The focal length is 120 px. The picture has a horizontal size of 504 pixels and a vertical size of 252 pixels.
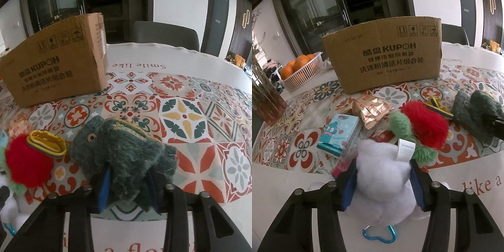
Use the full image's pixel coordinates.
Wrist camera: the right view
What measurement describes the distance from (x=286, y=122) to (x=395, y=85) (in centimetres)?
34.2

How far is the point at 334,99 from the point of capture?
286 millimetres

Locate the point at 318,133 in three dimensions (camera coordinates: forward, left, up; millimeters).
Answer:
(230, 125, -15)

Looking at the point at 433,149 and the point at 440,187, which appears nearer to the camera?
the point at 440,187

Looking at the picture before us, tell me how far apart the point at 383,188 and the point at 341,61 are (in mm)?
226

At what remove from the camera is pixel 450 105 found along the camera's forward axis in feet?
0.651

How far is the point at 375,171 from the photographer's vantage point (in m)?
0.090

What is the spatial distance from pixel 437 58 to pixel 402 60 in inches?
3.19

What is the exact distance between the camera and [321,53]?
0.447 m

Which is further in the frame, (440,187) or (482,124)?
(482,124)

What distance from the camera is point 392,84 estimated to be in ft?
0.881

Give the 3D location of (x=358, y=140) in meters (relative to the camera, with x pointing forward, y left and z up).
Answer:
(0.198, 0.032, -0.023)

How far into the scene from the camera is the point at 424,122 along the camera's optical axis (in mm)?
129

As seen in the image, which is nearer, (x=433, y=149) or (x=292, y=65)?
(x=433, y=149)

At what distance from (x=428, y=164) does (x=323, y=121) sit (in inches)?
8.87

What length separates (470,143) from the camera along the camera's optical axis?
0.147 metres

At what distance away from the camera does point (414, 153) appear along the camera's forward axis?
0.123m
